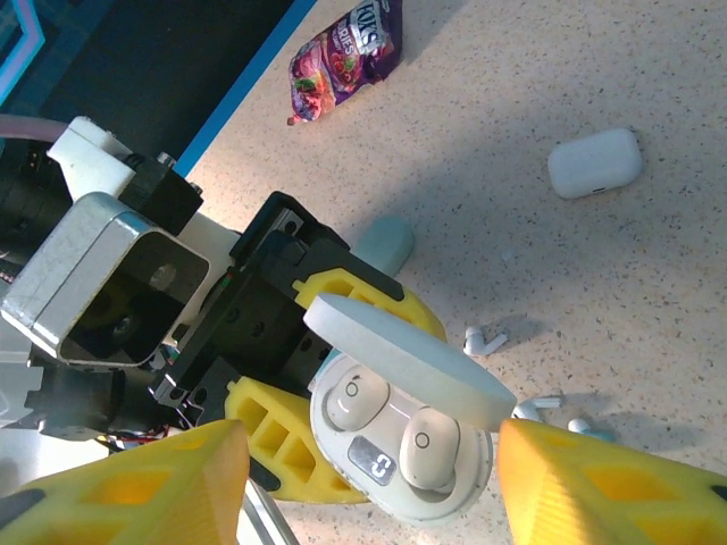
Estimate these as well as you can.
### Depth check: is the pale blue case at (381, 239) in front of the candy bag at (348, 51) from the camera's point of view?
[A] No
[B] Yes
B

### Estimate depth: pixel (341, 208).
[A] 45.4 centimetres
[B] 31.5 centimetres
A

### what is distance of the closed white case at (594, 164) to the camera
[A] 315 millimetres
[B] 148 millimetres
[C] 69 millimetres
A

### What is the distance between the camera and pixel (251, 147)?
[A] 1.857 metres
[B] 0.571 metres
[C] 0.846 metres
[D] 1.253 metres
B

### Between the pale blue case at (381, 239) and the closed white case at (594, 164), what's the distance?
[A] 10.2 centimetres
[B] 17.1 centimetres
B

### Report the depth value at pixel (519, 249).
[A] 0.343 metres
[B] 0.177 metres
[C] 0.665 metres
A

